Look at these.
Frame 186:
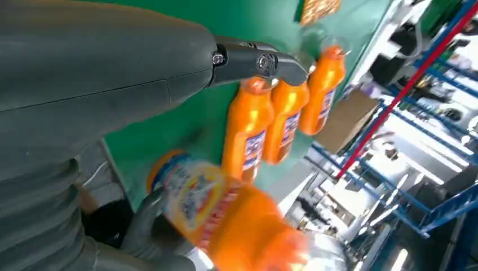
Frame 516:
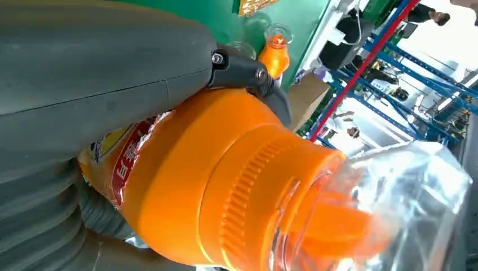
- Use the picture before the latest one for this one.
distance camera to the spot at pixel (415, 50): 73.2cm
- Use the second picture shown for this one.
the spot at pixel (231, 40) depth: 45.2cm
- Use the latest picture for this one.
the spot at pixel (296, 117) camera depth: 97.4cm
